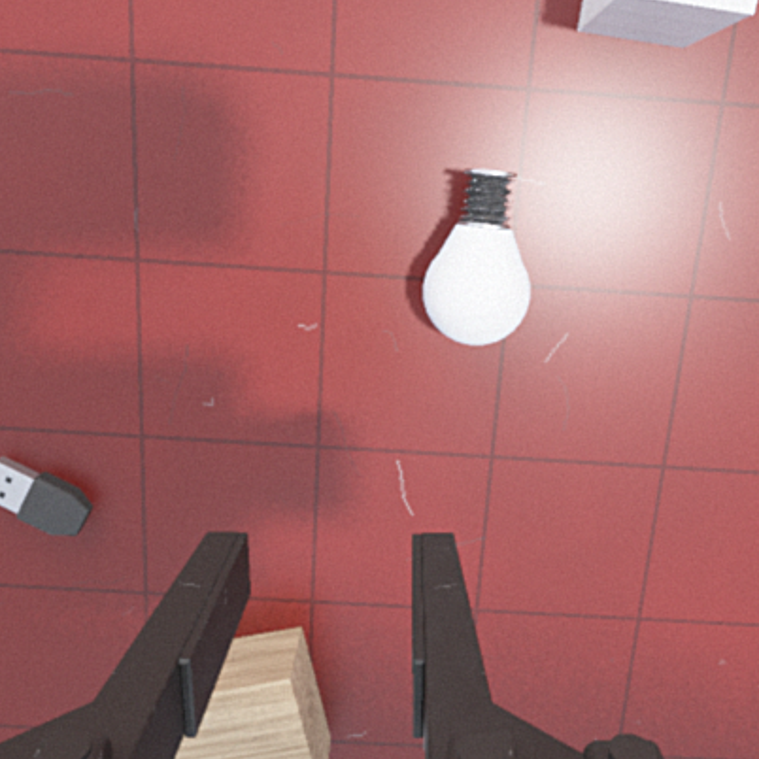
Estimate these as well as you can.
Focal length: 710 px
Distance from the claw tips to the USB stick is estimated at twelve centimetres.
Counting only the direction the gripper points, the bulb is ahead of the jaw tips by six centimetres.
From the wrist cam's viewpoint, getting the tool on the block at pixel (x=255, y=733) means going down.
For the jaws to reach the spot at (x=304, y=129), they need to travel one centimetre left, eight centimetres up and nine centimetres forward.
Only counting the approach direction, the block at pixel (x=255, y=733) is forward of the fingertip plane by six centimetres.
The remaining forward travel before the fingers are even with the spot at (x=618, y=442) is nine centimetres.
